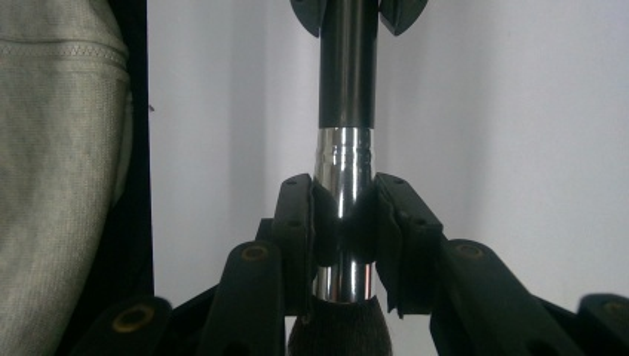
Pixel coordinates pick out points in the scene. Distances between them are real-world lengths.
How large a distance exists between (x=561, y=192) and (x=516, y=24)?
100 mm

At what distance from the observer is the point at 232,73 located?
0.566ft

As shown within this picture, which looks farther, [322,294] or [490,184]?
[490,184]

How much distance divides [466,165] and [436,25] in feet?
0.259

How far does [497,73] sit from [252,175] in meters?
0.148

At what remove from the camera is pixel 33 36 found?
0.192 m

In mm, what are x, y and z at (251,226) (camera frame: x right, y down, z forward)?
(-35, 27, 184)

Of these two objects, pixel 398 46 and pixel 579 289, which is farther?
pixel 579 289

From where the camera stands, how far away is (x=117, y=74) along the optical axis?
0.681 ft

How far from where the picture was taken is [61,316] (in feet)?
0.655

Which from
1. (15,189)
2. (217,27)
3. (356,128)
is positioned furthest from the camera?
(15,189)

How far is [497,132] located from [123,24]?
258mm

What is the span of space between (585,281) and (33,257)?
13.10 inches

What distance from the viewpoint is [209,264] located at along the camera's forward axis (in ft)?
0.607

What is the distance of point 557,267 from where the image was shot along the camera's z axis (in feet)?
0.643

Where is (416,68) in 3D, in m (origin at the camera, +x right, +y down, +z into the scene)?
(0.056, -0.060, 0.177)

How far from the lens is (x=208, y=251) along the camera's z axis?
0.604 feet

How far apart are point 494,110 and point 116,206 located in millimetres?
263

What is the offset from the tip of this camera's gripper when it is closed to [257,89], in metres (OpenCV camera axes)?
(-0.039, -0.054, 0.062)

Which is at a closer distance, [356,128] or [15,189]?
[356,128]

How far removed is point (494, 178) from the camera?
0.187 metres

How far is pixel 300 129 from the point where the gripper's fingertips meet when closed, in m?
0.075

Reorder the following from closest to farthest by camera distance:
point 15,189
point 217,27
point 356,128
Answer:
1. point 356,128
2. point 217,27
3. point 15,189

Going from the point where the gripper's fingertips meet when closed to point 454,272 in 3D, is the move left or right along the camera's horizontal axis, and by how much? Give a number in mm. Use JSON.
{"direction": "right", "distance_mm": 18}

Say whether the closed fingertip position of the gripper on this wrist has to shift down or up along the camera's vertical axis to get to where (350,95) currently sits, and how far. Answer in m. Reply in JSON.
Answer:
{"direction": "up", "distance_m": 0.027}

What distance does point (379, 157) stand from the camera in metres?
0.182

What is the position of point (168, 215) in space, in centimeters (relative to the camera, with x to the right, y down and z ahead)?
(-8.1, 2.1, 18.0)
